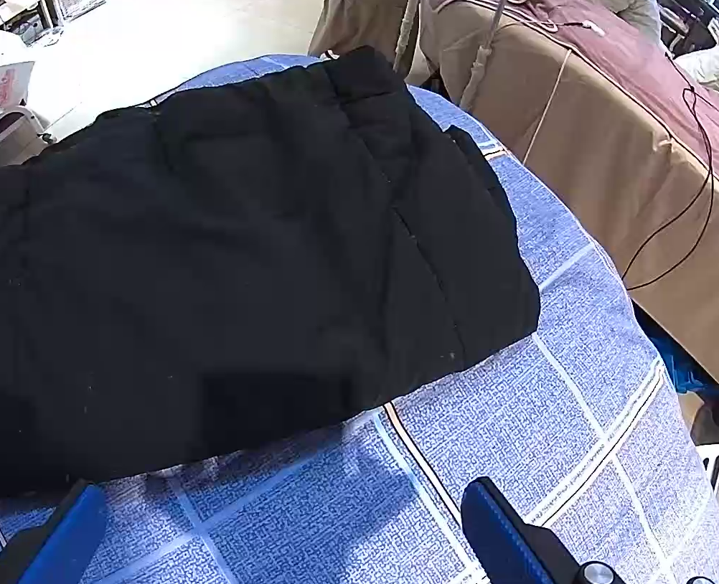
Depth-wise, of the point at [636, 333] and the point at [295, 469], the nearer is the point at [295, 469].
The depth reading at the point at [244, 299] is 0.30 m.
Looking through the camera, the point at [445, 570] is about 0.28 m away.
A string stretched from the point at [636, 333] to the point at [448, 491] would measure 0.28 m.
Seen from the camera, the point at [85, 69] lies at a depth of 1.43 m.
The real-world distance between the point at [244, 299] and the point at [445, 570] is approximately 0.25 m.
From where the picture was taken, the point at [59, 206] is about 0.32 m away.
